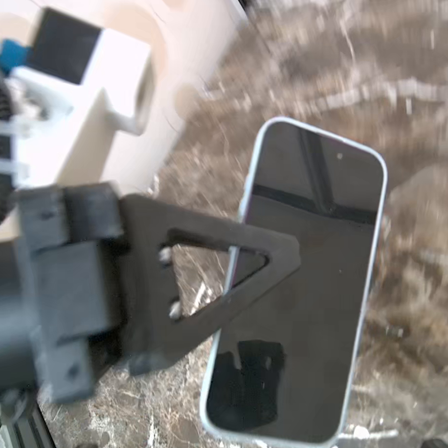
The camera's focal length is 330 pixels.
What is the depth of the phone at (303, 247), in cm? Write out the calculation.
Real size ≈ 15.0 cm
Edge pixels: (265, 441), (327, 132)
Size in pixels = √((327 − 265)² + (441 − 132)²) = 315 px
Distance from the camera = focal length × real size / size in pixels = 330 × 15.0 / 315 = 15.7 cm
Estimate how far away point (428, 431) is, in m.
0.20
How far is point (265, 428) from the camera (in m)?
0.15
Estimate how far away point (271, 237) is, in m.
0.15
